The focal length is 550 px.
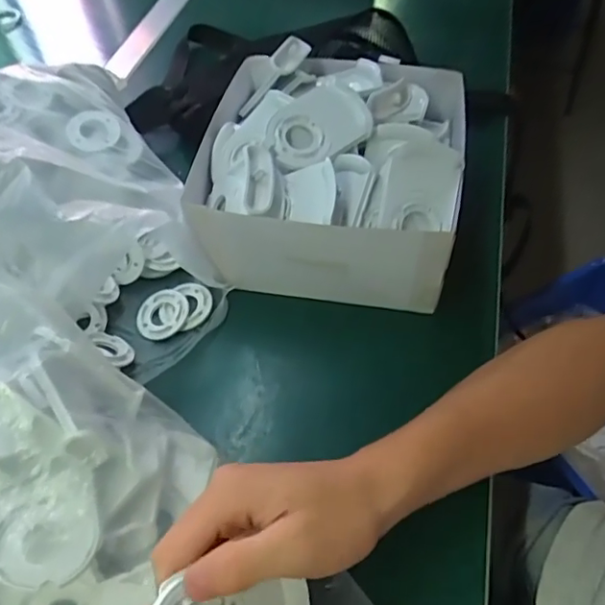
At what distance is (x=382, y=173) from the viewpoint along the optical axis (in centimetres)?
41.5

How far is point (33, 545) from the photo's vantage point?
280 millimetres

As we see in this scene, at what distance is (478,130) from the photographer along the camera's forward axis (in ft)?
2.105

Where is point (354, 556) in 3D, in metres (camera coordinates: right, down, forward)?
(0.024, 0.119, 0.257)

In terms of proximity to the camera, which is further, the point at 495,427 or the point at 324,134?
the point at 324,134

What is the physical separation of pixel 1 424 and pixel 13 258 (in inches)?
5.66

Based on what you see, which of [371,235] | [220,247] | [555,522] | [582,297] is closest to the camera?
[371,235]

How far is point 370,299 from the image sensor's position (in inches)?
17.27

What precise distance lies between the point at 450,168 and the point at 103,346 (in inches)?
11.55

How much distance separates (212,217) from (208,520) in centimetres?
21.8

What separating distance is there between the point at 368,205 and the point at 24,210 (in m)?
0.240

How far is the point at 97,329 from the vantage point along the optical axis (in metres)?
0.436

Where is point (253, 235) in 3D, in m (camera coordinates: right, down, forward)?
(-0.036, -0.049, 0.403)

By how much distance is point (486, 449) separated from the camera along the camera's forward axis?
1.041ft

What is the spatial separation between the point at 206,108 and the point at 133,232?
26.3 centimetres

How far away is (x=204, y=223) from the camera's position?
0.404 metres

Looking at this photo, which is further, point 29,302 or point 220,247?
point 220,247

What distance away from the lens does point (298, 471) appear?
279mm

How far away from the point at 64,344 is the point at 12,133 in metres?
0.211

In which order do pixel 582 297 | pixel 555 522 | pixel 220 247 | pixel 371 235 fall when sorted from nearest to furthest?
pixel 371 235
pixel 220 247
pixel 555 522
pixel 582 297

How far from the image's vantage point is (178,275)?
467mm

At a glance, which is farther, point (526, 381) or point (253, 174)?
point (253, 174)

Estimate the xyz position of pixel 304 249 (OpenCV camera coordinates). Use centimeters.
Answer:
(0.2, -3.9, 40.3)
